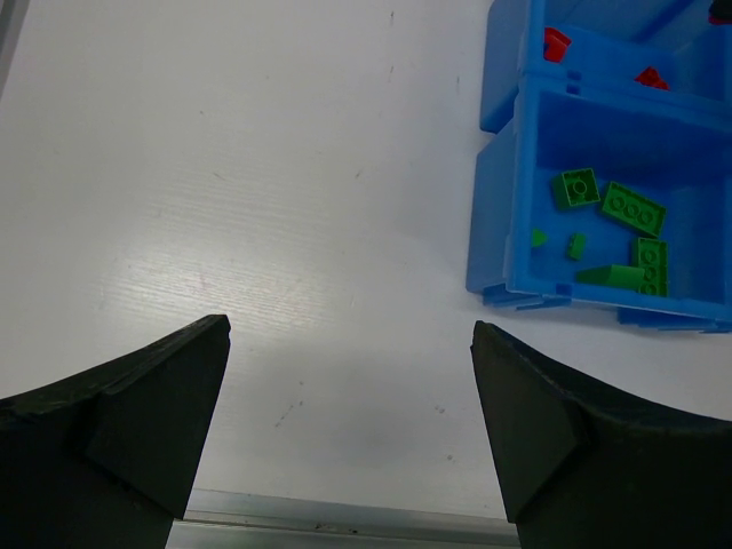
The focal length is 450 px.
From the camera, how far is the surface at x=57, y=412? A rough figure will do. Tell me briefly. Looking through the camera, the surface at x=57, y=412 is about 0.07 m away.
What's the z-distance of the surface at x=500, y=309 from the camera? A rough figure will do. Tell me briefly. The distance from the camera to the surface at x=500, y=309 is 0.40 m.
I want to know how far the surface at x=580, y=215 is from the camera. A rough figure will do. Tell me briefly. The depth of the surface at x=580, y=215 is 0.42 m.
